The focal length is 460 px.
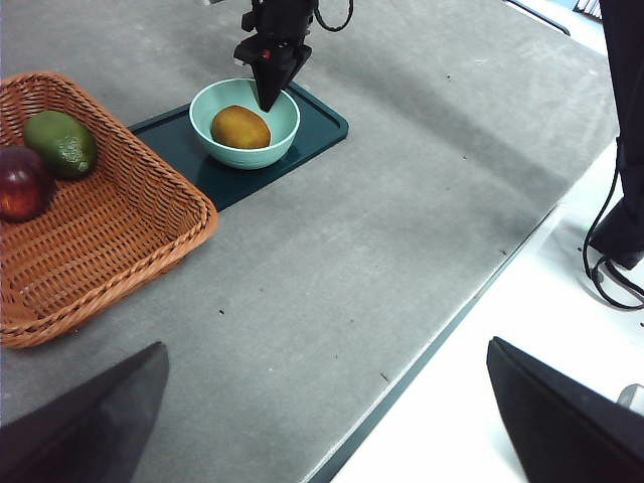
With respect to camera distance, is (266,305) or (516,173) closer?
(266,305)

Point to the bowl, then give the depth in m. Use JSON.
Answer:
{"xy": [206, 101], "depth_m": 0.526}

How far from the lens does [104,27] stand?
2.209ft

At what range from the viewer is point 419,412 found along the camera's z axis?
0.392m

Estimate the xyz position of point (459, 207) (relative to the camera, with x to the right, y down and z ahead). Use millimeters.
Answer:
(158, -42, 557)

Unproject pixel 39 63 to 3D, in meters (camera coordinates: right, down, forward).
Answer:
(-0.378, -0.232, 0.597)

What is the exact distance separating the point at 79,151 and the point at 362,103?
38.0cm

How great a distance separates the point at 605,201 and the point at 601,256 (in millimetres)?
110

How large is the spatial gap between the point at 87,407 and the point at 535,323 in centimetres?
46.1

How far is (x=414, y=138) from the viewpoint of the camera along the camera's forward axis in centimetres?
62.9

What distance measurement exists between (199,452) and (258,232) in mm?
218

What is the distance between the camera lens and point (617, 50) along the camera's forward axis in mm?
411

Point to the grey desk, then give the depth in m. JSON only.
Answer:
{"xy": [403, 222], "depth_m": 0.525}

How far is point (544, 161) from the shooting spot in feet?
2.116

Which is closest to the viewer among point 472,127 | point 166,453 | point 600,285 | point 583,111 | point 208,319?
point 166,453

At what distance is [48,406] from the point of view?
8.9cm

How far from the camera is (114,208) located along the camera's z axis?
46.0 centimetres

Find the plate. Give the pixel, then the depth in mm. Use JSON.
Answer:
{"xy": [317, 125], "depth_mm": 607}

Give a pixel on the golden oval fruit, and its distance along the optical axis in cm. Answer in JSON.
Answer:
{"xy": [239, 127], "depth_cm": 51.0}

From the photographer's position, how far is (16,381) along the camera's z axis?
35.2cm

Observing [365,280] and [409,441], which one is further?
[365,280]
